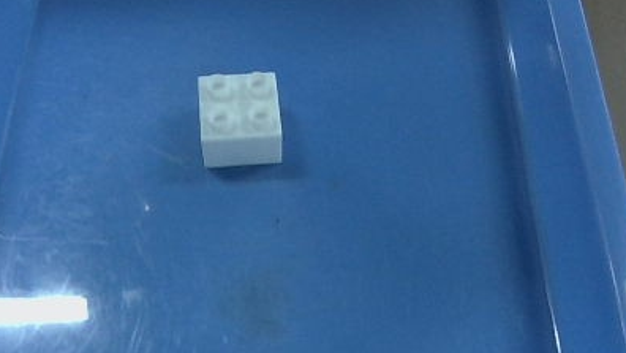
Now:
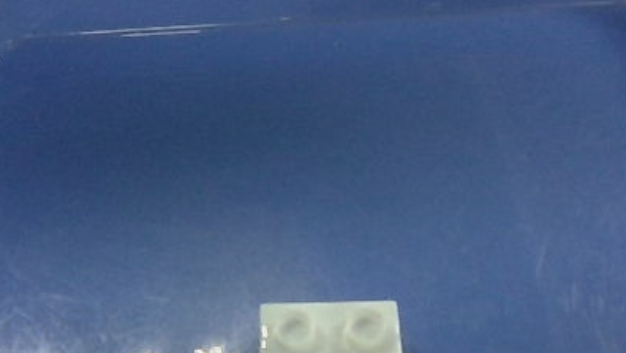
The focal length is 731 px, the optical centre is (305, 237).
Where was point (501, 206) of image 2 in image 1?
[359, 34]
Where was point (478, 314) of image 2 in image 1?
[332, 88]
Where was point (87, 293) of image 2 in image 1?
[107, 59]
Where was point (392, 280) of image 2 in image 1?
[286, 67]
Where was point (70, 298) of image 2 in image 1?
[97, 61]
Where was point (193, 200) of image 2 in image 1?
[175, 16]
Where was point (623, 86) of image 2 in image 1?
out of view
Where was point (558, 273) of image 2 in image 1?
[384, 71]
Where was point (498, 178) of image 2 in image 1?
[361, 19]
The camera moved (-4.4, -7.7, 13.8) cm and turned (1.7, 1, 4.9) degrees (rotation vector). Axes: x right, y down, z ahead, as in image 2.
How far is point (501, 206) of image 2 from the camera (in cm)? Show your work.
Match in image 1: (359, 34)
Lens distortion: small
With the camera's turn undone = (359, 34) rotated by (-1.7, -1, -4.9) degrees = (329, 54)
Parallax in x = 329 − 501 = -172 px
Pixels from centre = 329 − 305 = 24 px
Depth = (focal length × move right − pixels from centre × move ahead) ÷ parallax = (731 × (-4.4) − 24 × 13.8) ÷ (-172) = (-3216.4 − 331.2) ÷ (-172) = -3547.6 ÷ (-172) = 20.6 cm
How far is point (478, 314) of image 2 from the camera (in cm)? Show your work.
Match in image 1: (332, 88)
Lens distortion: small
With the camera's turn undone = (332, 88) rotated by (-1.7, -1, -4.9) degrees = (307, 109)
Parallax in y = 109 − 314 = -205 px
Pixels from centre = 109 − 237 = -128 px
Depth = (focal length × move down − pixels from centre × move ahead) ÷ parallax = (731 × (-7.7) − (-128) × 13.8) ÷ (-205) = (-5628.7 − (-1766.4)) ÷ (-205) = -3862.3 ÷ (-205) = 18.8 cm
